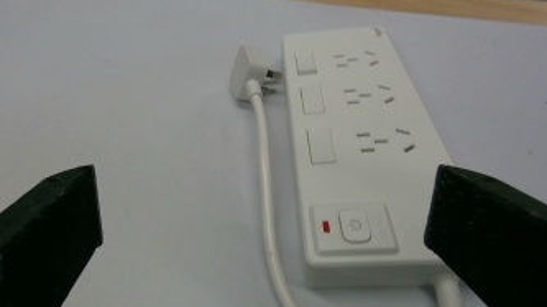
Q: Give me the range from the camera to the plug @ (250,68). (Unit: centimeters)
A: 26.7 cm
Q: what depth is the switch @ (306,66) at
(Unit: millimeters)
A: 271 mm
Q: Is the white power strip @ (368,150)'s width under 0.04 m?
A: no
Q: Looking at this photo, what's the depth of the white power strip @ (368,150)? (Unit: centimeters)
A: 20.9 cm
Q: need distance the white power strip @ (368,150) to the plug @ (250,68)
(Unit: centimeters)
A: 10.7 cm
